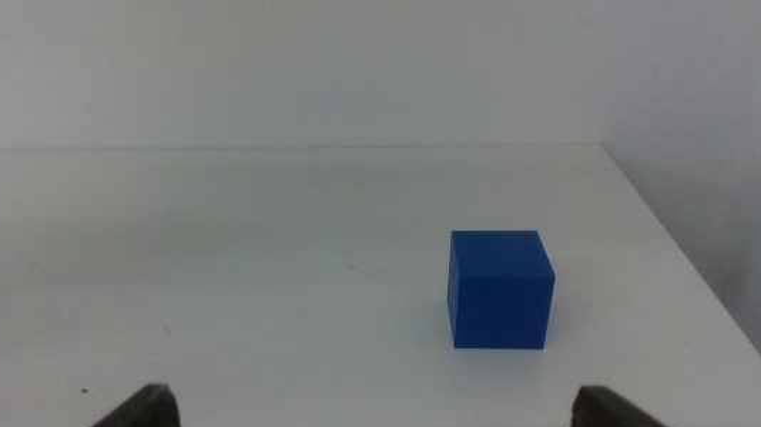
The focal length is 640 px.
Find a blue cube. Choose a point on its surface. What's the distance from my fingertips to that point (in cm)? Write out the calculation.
Where the fingertips would meet: pixel (378, 426), depth ≈ 11.9 cm
Blue cube: pixel (502, 272), depth ≈ 35.2 cm
Ahead = object depth - fingertip depth = 35.2 - 11.9 = 23.3 cm
Right of the fingertips ≈ 8.1 cm
Down from the fingertips ≈ -2.2 cm
Straight-line distance = √(ahead² + right² + down²) = √(23.3² + 8.1² + (-2.2)²) = 24.8 cm
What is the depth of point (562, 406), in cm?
33.8
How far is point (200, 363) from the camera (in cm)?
37.2
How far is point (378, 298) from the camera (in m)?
0.422
